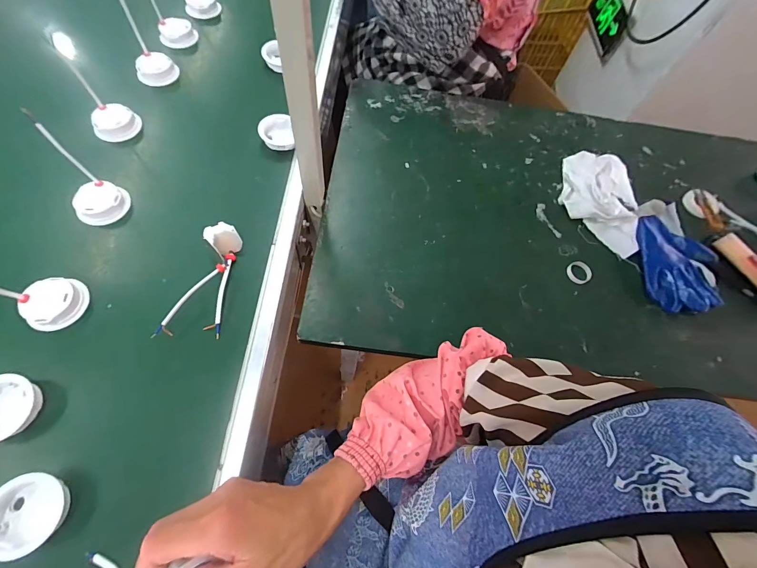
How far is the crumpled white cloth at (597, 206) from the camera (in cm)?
61.5
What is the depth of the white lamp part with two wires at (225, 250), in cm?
47.0
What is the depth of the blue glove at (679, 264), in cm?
58.2
